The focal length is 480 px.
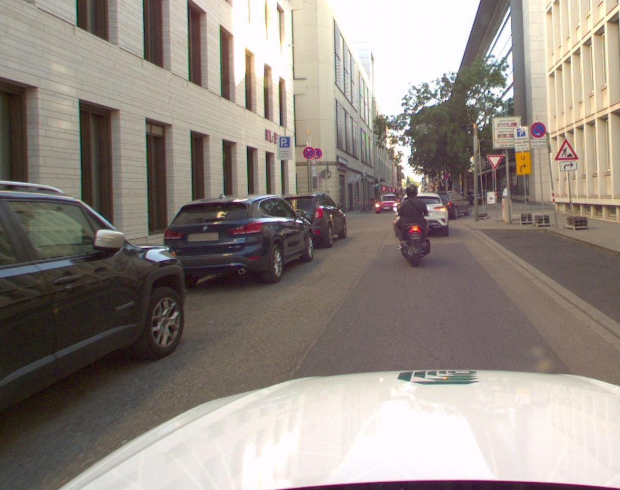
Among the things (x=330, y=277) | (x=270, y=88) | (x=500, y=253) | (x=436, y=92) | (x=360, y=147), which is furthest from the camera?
(x=360, y=147)

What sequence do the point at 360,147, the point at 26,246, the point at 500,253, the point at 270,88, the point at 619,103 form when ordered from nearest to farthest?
the point at 26,246 < the point at 500,253 < the point at 619,103 < the point at 270,88 < the point at 360,147

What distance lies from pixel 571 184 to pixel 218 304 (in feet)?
59.1

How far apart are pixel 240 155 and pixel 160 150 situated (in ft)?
16.9

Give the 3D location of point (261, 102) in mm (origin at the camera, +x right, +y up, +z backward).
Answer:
(-2009, 6325, -22152)

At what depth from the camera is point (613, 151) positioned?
1451 cm

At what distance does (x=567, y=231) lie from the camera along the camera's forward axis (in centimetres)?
1335

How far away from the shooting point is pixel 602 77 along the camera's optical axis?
611 inches

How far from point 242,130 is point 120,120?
25.8 ft

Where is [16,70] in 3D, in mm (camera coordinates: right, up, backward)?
(-4910, 3063, -9615)

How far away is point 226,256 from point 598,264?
6.66 metres

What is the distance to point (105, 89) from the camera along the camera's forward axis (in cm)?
1189

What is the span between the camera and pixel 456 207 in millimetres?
24497

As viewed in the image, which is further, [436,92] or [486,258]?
[436,92]

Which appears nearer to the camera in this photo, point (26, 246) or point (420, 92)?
point (26, 246)

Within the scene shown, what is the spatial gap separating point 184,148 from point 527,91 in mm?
35414

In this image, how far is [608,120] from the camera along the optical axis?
48.6ft

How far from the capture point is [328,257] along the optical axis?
1208 cm

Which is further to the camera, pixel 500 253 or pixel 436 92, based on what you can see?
pixel 436 92

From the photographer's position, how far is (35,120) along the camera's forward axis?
33.4 ft

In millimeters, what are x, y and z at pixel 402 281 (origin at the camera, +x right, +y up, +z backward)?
(1631, -633, -8289)

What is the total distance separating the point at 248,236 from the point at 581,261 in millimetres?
6361

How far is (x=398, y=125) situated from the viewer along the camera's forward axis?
135 feet
